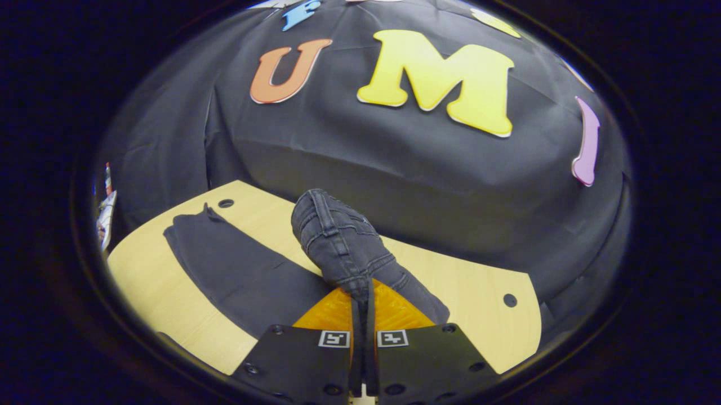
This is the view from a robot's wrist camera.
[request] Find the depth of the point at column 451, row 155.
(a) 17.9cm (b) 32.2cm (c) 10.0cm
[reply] (b) 32.2cm
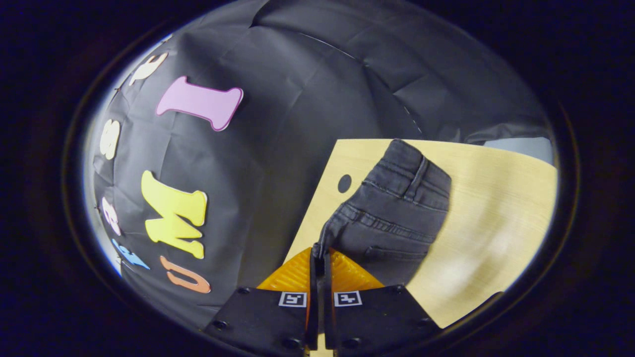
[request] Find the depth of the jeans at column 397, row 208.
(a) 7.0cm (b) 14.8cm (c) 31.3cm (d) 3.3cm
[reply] (b) 14.8cm
